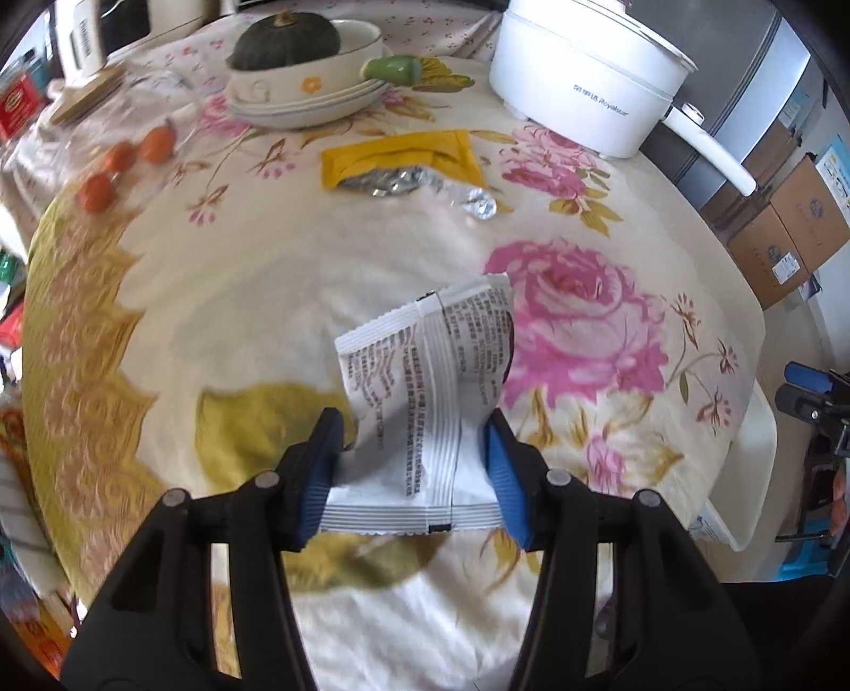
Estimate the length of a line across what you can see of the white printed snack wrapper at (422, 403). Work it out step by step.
Actual span ≈ 5.1 cm
Edge pixels: (348, 399), (494, 407)
Span in pixels = √((494 - 348)² + (407 - 399)²) = 146 px
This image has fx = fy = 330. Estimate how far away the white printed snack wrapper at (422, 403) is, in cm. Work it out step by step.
Distance from the camera = focal length × actual span / span in pixels = 330 × 5.1 / 146 = 11.5 cm
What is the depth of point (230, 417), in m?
0.151
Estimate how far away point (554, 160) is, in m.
0.271
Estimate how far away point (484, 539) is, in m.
0.143
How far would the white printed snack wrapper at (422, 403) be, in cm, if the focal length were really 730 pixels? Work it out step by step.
Distance from the camera = focal length × actual span / span in pixels = 730 × 5.1 / 146 = 25.5 cm
